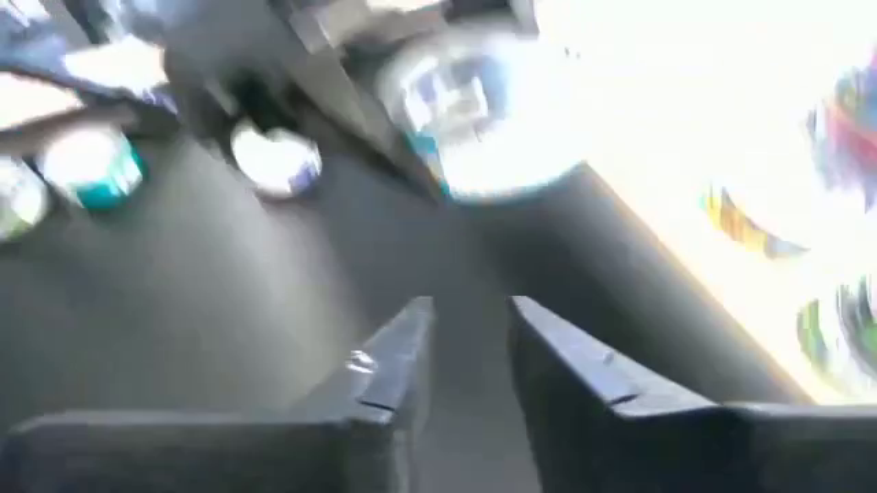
A grasp on the teal-labelled can seen at x=89, y=165 requires a jaw opening of about 94 mm.
Straight-line distance, the teal-labelled can seen at x=89, y=165 to the silver-lidded can seen at x=22, y=186: 73 mm.
